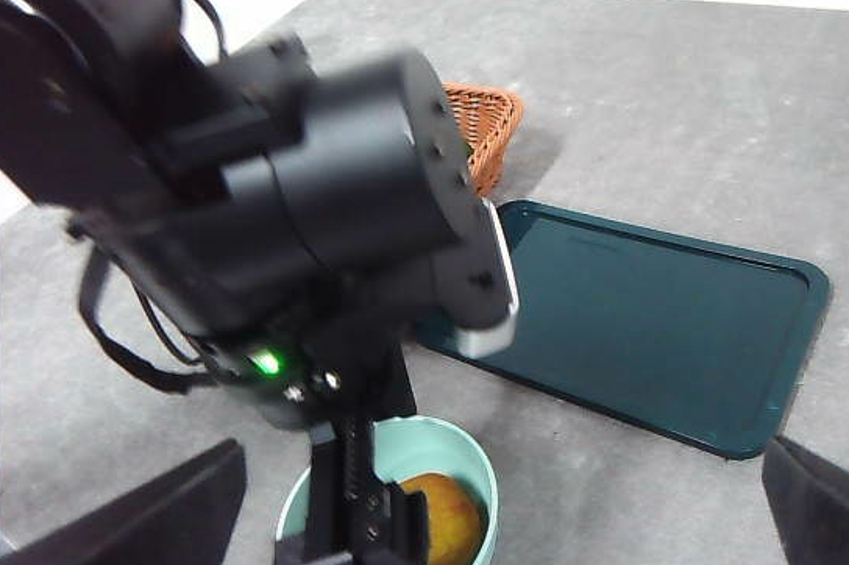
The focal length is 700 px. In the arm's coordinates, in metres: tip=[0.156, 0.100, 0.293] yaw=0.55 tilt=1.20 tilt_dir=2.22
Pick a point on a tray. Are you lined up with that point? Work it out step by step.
Tray: at (648, 317)
Spot straight below the gripper: below the picture
Gap right in the picture ≈ 0.038 m
Gap up in the picture ≈ 0.273 m
Picture right, in the arm's axes = (cos(yaw), sin(yaw)) = (cos(0.55), sin(0.55)) = (0.853, 0.523)
Picture up, in the arm's axes = (-sin(yaw), cos(yaw)) = (-0.523, 0.853)
Move = gap right × picture right + gap up × picture up = 0.038 × (0.853, 0.523) + 0.273 × (-0.523, 0.853) = (-0.110, 0.253) m
Goal = tip + move = (0.156, 0.100) + (-0.110, 0.253) = (0.046, 0.353) m
Length of the move = √((-0.110)² + 0.253²) = 0.276 m
Lined up (within 0.02 m)? 0.276 ≥ 0.02, so no
